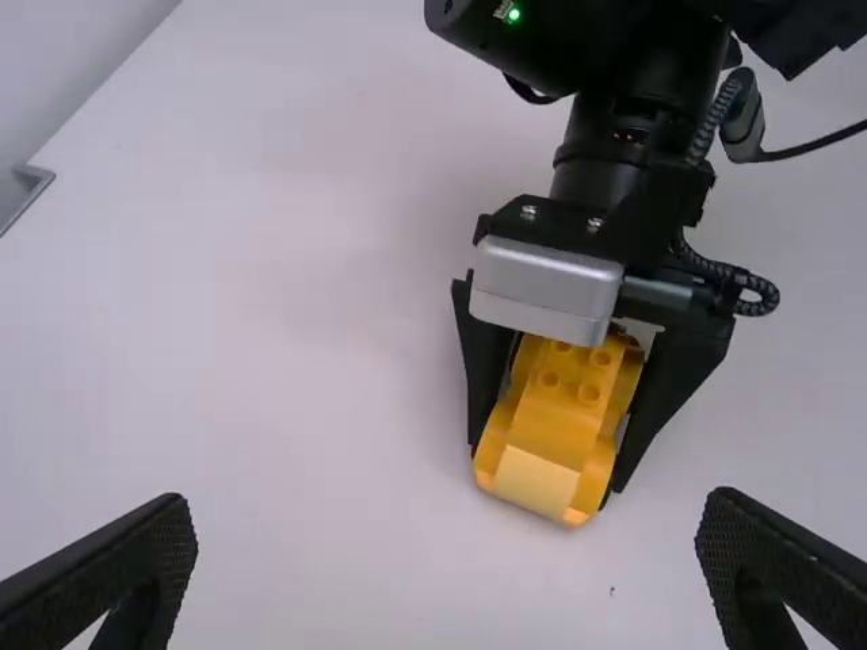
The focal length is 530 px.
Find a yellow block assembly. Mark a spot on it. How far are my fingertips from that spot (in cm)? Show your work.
Where the fingertips would meet: at (447, 522), depth: about 9.5 cm
Yellow block assembly: at (568, 413), depth: about 20.8 cm
Ahead = object depth - fingertip depth = 20.8 - 9.5 = 11.3 cm
Right of the fingertips: about 4.8 cm
Down from the fingertips: about -0.2 cm
Distance = sqrt(ahead^2 + right^2 + down^2) = sqrt(11.3^2 + 4.8^2 + (-0.2)^2) = 12.3 cm
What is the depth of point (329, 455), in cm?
25.7
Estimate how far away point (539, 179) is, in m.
0.33
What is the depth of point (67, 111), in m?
0.41
